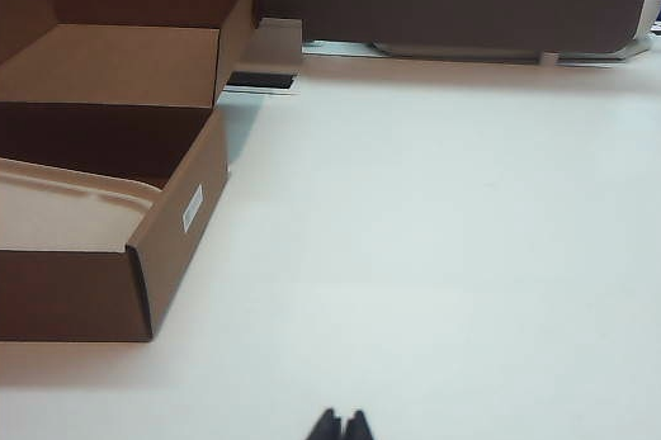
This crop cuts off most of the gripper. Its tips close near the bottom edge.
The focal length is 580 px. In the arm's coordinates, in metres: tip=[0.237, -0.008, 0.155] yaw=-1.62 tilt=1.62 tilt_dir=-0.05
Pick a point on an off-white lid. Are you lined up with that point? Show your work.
Off-white lid: pixel (55, 209)
Where the gripper would land if lowered vertically: below the image
Error right in the image ≈ -0.210 m
Error up in the image ≈ 0.256 m
Image right, in the arm's axes = (cos(yaw), sin(yaw)) = (cos(-1.62), sin(-1.62)) = (-0.049, -0.999)
Image up, in the arm's axes = (-sin(yaw), cos(yaw)) = (0.999, -0.049)
Move = error right × image right + error up × image up = -0.210 × (-0.049, -0.999) + 0.256 × (0.999, -0.049) = (0.266, 0.197) m
Goal = tip + move = (0.237, -0.008) + (0.266, 0.197) = (0.503, 0.189) m
Length of the move = √(0.266² + 0.197²) = 0.331 m
Lined up (within 0.02 m)? 0.331 ≥ 0.02, so no
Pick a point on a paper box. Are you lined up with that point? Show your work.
Paper box: pixel (171, 231)
Where the gripper would land if lowered vertically: below the image
Error right in the image ≈ -0.121 m
Error up in the image ≈ 0.217 m
Image right, in the arm's axes = (cos(yaw), sin(yaw)) = (cos(-1.62), sin(-1.62)) = (-0.049, -0.999)
Image up, in the arm's axes = (-sin(yaw), cos(yaw)) = (0.999, -0.049)
Move = error right × image right + error up × image up = -0.121 × (-0.049, -0.999) + 0.217 × (0.999, -0.049) = (0.223, 0.110) m
Goal = tip + move = (0.237, -0.008) + (0.223, 0.110) = (0.460, 0.102) m
Length of the move = √(0.223² + 0.110²) = 0.249 m
Lined up (within 0.02 m)? 0.249 ≥ 0.02, so no
